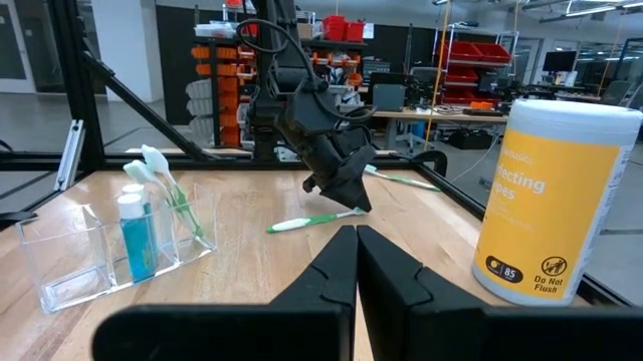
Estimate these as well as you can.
In this picture, the white lid at x=131, y=204 is left of the gripper or right?
left
Distance from the end of the fingers to the green-white toothbrush at x=299, y=222, please.
roughly 40.4 cm
